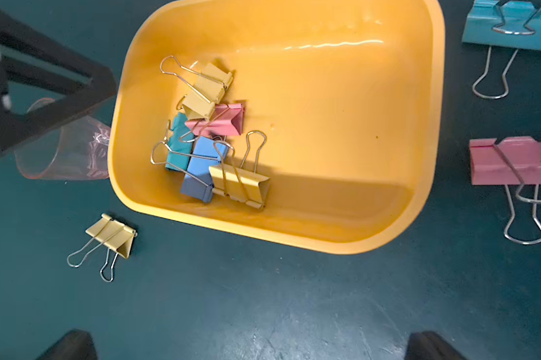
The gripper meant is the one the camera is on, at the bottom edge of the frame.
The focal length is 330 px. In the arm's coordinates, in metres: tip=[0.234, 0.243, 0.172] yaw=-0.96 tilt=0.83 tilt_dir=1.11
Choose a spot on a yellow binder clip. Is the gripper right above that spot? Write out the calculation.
Yellow binder clip: pixel (109, 232)
Spot straight below the gripper: (349, 295)
Gap right in the image ≈ -0.242 m
Gap up in the image ≈ 0.047 m
Image right, in the arm's axes = (cos(yaw), sin(yaw)) = (cos(-0.96), sin(-0.96)) = (0.574, -0.819)
Image up, in the arm's axes = (-sin(yaw), cos(yaw)) = (0.819, 0.574)
Move = gap right * image right + gap up * image up = -0.242 * (0.574, -0.819) + 0.047 * (0.819, 0.574) = (-0.100, 0.225) m
Goal = tip + move = (0.234, 0.243) + (-0.100, 0.225) = (0.134, 0.468) m
Length of the move = sqrt((-0.100)^2 + 0.225^2) = 0.246 m
Lined up (within 0.02 m)? 0.246 >= 0.02, so no
